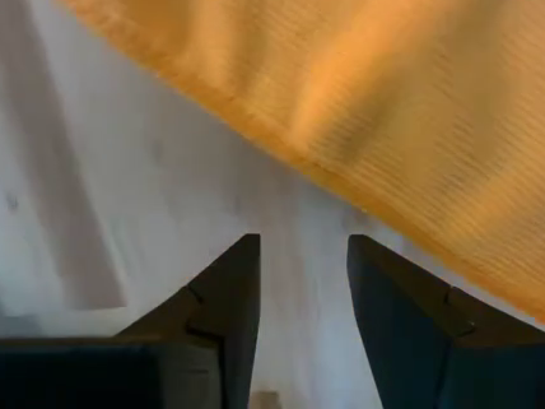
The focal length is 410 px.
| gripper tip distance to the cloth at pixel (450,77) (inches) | 2 |
